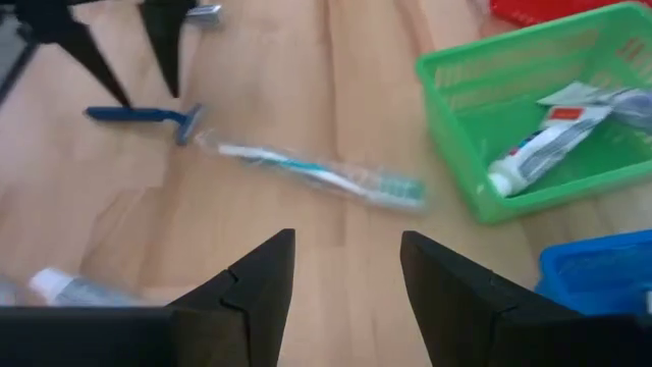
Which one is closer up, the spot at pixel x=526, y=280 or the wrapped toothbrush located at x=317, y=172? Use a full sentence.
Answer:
Of the wrapped toothbrush located at x=317, y=172 and the spot at pixel x=526, y=280, the one nearer the lens is the spot at pixel x=526, y=280.
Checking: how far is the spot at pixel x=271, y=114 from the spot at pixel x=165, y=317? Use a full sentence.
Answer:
The actual distance between the spot at pixel x=271, y=114 and the spot at pixel x=165, y=317 is close to 10.1 in.
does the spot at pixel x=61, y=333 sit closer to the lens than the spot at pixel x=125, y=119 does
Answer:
Yes.
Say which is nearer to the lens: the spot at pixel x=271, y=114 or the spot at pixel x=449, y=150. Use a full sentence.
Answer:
In the depth comparison of the spot at pixel x=271, y=114 and the spot at pixel x=449, y=150, the closer one is the spot at pixel x=449, y=150.
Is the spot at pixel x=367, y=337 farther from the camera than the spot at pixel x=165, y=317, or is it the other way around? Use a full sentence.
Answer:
Looking at the spot at pixel x=367, y=337 and the spot at pixel x=165, y=317, the one further back is the spot at pixel x=367, y=337.
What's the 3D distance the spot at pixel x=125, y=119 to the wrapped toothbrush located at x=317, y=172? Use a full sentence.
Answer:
A straight line from the spot at pixel x=125, y=119 to the wrapped toothbrush located at x=317, y=172 would be 7.5 in long.
